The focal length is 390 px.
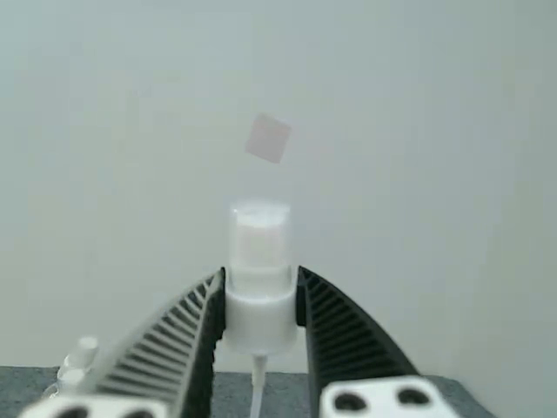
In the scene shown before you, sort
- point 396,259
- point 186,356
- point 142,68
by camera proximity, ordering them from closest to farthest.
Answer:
1. point 186,356
2. point 142,68
3. point 396,259

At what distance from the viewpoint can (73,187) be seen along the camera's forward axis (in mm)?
517

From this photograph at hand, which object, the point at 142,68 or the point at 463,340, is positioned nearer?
the point at 142,68

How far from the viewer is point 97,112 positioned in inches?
19.61

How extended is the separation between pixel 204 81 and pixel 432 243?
1.604 ft

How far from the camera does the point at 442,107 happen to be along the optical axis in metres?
0.625

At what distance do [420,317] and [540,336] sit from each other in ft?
0.642

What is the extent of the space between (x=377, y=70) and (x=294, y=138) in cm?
15.5

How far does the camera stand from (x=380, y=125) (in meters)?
0.607

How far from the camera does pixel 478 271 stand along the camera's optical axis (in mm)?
774

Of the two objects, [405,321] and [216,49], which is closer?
[216,49]

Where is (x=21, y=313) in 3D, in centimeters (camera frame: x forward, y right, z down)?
(53.4, -34.8, 13.5)

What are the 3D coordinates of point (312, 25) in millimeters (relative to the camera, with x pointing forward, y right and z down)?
(534, 48, -255)

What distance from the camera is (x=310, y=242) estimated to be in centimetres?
64.9

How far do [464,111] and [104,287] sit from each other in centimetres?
62.2

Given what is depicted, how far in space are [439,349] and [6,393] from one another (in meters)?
0.743

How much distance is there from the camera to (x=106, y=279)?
560mm

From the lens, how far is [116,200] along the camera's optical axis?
53.7 centimetres

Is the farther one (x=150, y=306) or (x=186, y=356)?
(x=150, y=306)

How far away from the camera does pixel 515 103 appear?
672 mm

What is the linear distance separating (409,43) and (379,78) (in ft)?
0.216

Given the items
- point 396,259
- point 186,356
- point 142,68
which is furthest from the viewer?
point 396,259

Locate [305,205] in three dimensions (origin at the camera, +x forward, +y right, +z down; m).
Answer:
(0.629, 0.047, -0.012)
